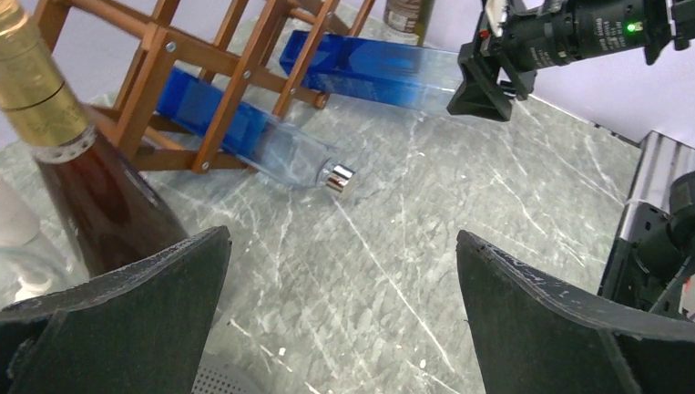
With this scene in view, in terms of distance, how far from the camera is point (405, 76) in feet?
1.537

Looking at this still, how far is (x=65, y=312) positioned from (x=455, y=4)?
80.0cm

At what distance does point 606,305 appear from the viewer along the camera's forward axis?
0.079m

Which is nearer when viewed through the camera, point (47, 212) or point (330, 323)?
point (330, 323)

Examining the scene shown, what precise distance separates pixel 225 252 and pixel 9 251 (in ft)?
0.848

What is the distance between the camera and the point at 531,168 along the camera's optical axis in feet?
1.901

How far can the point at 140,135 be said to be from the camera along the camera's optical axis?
319mm

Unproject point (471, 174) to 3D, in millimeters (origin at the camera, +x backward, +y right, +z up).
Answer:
(-559, 178, 32)

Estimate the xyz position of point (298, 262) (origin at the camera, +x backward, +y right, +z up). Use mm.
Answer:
(-454, -56, -74)

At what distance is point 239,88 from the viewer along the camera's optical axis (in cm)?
39.9

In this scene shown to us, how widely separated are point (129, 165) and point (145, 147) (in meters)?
0.107

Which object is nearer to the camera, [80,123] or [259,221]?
[80,123]

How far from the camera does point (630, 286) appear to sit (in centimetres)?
46.6

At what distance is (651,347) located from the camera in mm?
50

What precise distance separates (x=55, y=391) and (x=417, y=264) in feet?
1.387

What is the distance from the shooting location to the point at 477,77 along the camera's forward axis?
36.8 cm

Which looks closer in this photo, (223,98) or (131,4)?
(223,98)

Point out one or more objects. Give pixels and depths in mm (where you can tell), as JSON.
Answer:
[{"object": "upright brown gold-foiled glass bottle", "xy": [91, 191]}, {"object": "brown wooden lattice wine rack", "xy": [158, 37], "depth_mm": 295}]
